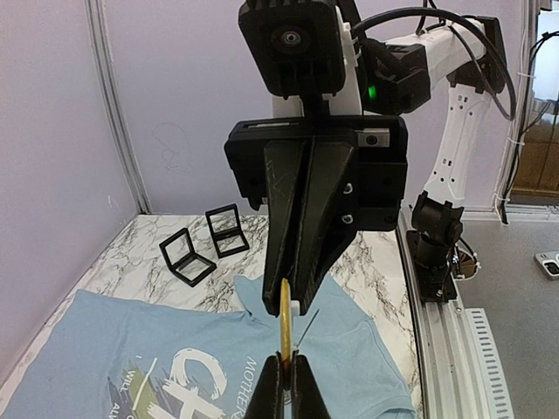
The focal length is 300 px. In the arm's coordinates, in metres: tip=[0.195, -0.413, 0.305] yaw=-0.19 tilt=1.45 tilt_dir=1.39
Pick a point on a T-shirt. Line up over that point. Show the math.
T-shirt: at (119, 358)
Spot straight below the gripper: (287, 368)
Gap right in the image ≈ -0.303 m
Gap up in the image ≈ 0.161 m
Image right, in the arm's axes = (cos(yaw), sin(yaw)) = (cos(-0.19), sin(-0.19)) = (0.982, -0.189)
Image up, in the arm's axes = (-sin(yaw), cos(yaw)) = (0.189, 0.982)
Move = gap right * image right + gap up * image up = -0.303 * (0.982, -0.189) + 0.161 * (0.189, 0.982) = (-0.267, 0.215) m
Target = tip + move = (0.195, -0.413) + (-0.267, 0.215) = (-0.072, -0.198) m
Length of the move = sqrt((-0.267)^2 + 0.215^2) = 0.343 m
Lined up to begin with (within 0.02 m)? 0.343 >= 0.02, so no
